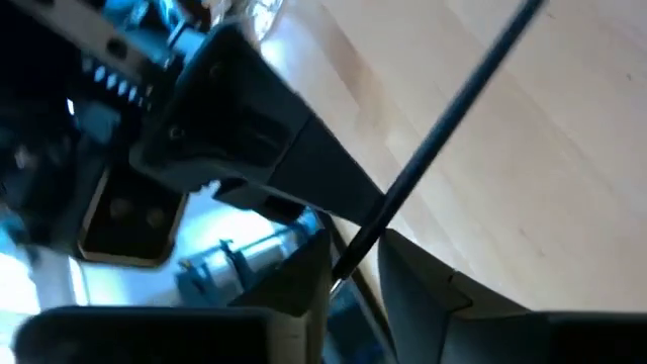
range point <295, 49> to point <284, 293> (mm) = 432
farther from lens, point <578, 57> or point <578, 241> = point <578, 241>
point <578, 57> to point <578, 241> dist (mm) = 103
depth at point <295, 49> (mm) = 441
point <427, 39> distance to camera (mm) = 235
